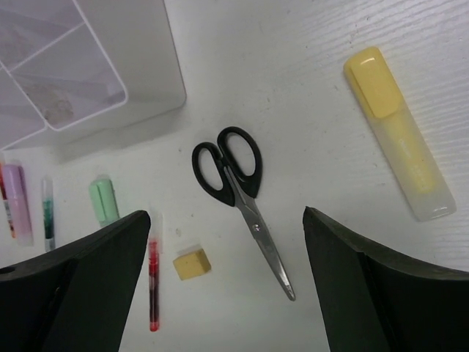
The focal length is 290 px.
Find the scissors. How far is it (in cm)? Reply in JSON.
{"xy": [238, 198], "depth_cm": 25.1}
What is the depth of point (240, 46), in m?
0.230
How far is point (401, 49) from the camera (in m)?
0.185
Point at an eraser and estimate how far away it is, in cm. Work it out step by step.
Position in the image: (192, 264)
Endpoints: (188, 254), (196, 276)
Size in pixels = √((196 − 188)² + (276 − 254)²) = 23 px
Actual size ≈ 2.3 cm
Distance from the camera = focal length × actual size / size in pixels = 290 × 2.3 / 23 = 29.0 cm
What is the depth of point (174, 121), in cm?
27.0
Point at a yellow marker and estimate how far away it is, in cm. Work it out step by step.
Position in the image: (396, 128)
Endpoints: (357, 53), (439, 217)
Size in pixels = √((439 − 357)² + (217 − 53)²) = 183 px
Actual size ≈ 12.1 cm
Distance from the camera = focal length × actual size / size in pixels = 290 × 12.1 / 183 = 19.2 cm
